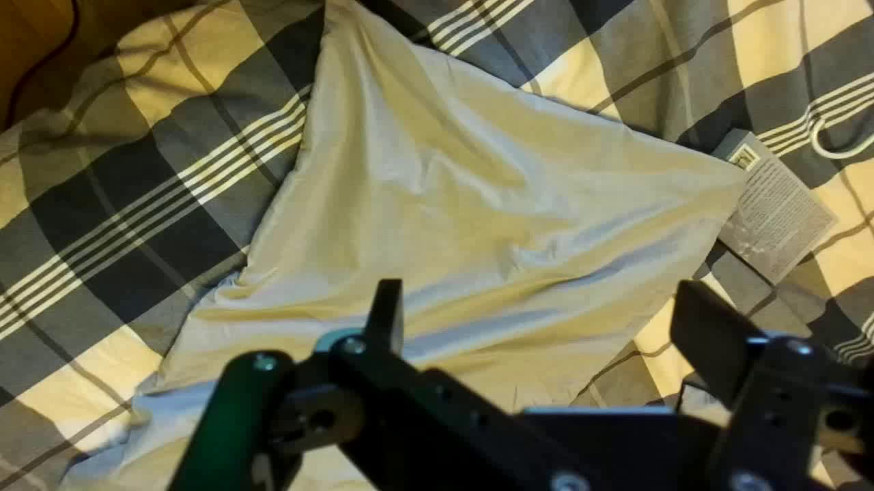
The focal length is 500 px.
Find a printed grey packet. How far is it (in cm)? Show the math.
Position in the image: (778, 211)
Edge pixels: (720, 242), (791, 171)
Size in the image = √((791 - 720)² + (242 - 171)²) = 100 px
Physical size ≈ 11.2 cm
Distance = focal length × physical size / size in the image = 500 × 11.2 / 100 = 56.0 cm
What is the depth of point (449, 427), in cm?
8.2
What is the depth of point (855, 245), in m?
0.627
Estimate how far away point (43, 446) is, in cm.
59.4
